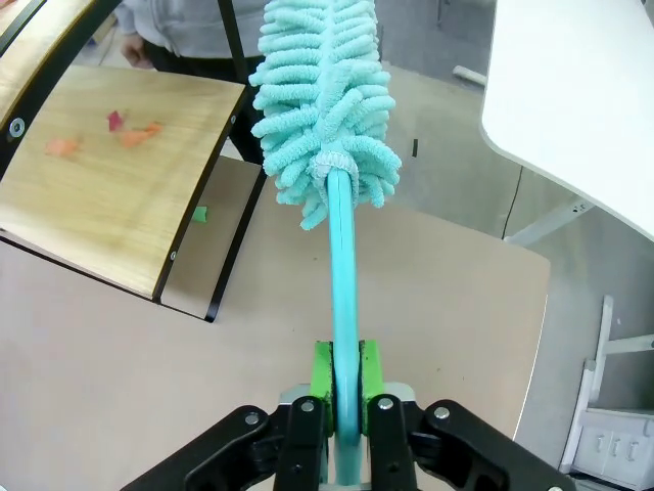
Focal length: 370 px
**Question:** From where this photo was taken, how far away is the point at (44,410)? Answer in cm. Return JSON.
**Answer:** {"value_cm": 36.6}

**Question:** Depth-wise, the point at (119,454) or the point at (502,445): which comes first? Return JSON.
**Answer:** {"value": "point at (502,445)"}

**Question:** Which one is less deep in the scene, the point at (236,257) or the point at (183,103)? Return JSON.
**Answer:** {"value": "point at (183,103)"}

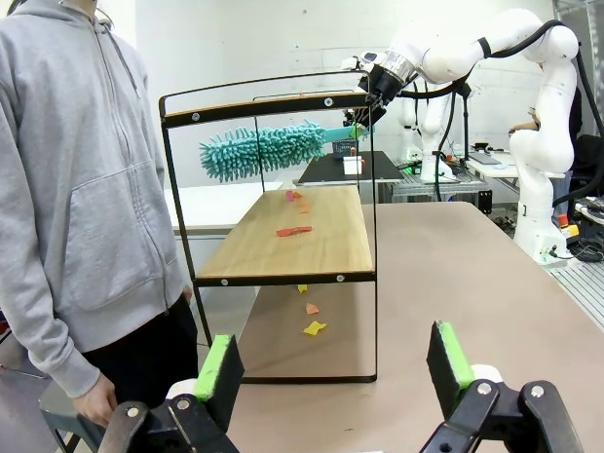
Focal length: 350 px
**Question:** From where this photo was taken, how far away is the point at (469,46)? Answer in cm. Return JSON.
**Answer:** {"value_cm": 67.0}

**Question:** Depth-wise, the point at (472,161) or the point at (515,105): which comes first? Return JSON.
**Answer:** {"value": "point at (472,161)"}

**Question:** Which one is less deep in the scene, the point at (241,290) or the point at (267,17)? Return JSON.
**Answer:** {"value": "point at (241,290)"}

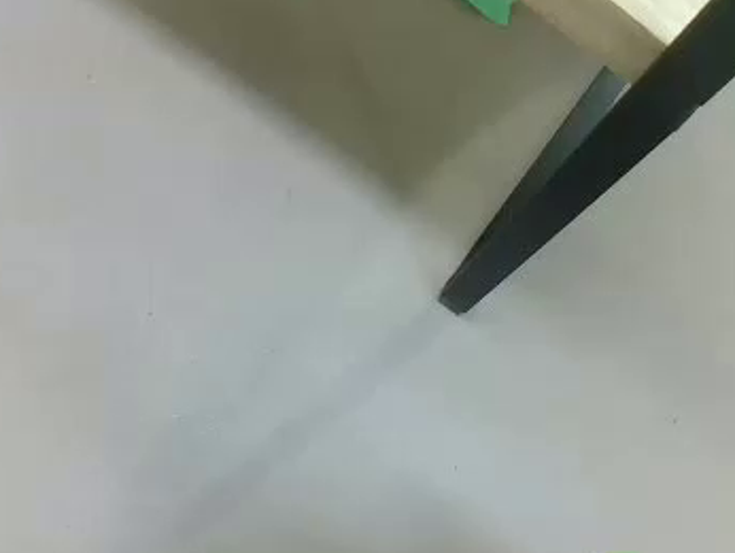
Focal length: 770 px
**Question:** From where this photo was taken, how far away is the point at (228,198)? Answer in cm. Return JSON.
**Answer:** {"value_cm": 27.0}

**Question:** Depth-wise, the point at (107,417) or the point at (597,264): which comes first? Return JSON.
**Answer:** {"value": "point at (107,417)"}

